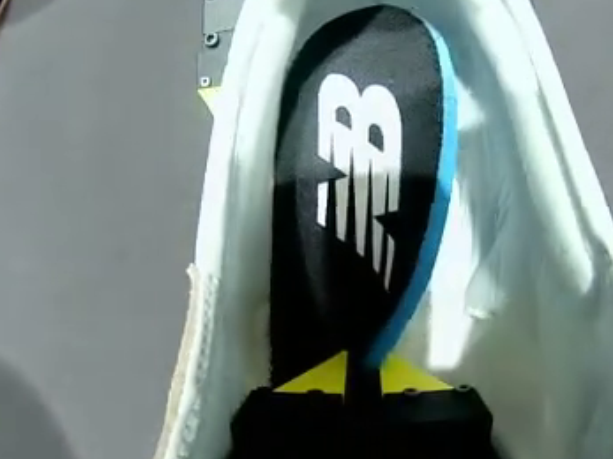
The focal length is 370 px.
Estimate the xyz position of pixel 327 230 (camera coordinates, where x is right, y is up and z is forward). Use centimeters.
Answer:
(0.6, 0.0, 11.3)

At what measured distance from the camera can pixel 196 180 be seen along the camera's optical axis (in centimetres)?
16.8

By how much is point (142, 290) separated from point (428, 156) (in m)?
0.142

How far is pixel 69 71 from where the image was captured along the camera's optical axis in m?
0.195

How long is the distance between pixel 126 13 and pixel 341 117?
186 mm

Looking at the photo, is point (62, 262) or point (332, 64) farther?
point (62, 262)

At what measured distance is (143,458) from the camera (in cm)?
16.1

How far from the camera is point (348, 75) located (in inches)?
4.08

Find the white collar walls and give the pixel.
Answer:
(539, 290)

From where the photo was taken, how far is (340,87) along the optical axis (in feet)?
0.345

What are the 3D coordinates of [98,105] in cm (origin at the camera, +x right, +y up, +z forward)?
(-12.3, 7.0, 18.5)

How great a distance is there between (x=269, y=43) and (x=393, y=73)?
0.136ft

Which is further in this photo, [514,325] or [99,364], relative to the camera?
[99,364]

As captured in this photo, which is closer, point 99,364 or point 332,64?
point 332,64

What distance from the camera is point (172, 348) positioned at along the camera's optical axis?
0.163m

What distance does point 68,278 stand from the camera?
0.178 meters

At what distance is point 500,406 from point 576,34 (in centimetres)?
19.4

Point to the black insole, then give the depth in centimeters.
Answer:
(359,165), 10.7 centimeters

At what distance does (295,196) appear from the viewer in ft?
0.371
